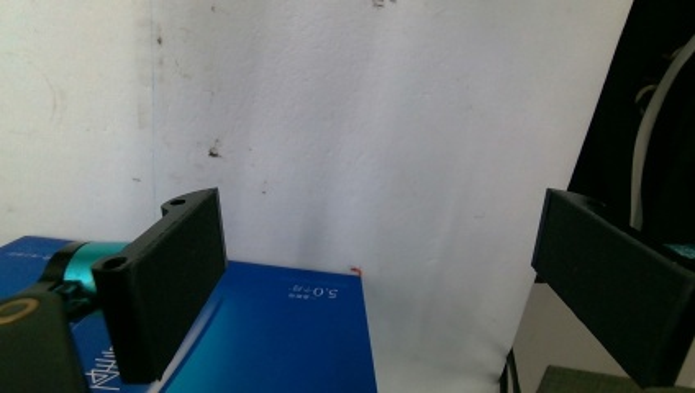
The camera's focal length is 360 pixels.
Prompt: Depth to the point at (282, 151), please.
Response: About 24.5 centimeters.

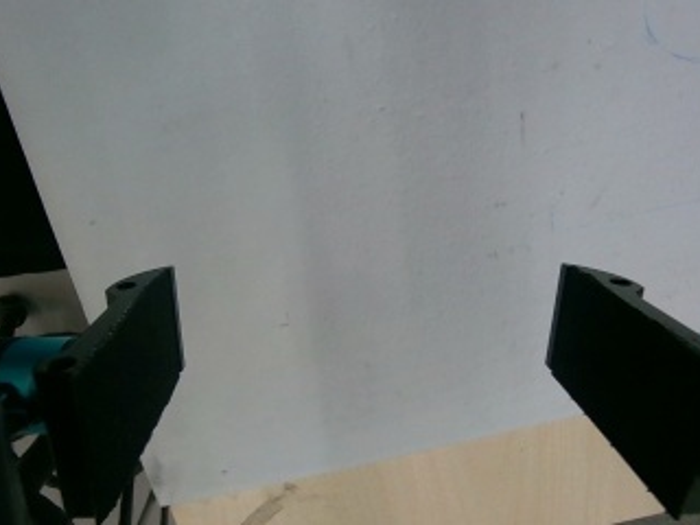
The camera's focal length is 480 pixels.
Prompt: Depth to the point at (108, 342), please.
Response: About 7.2 centimeters.

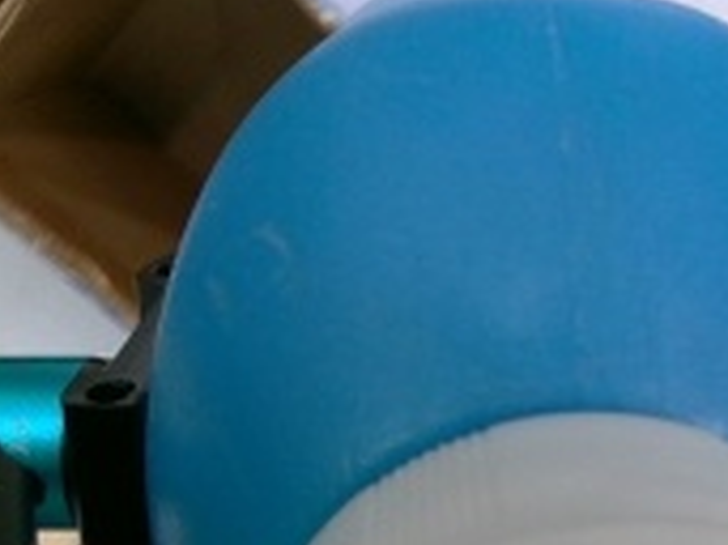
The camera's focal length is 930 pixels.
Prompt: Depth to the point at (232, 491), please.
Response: About 8.1 centimeters.

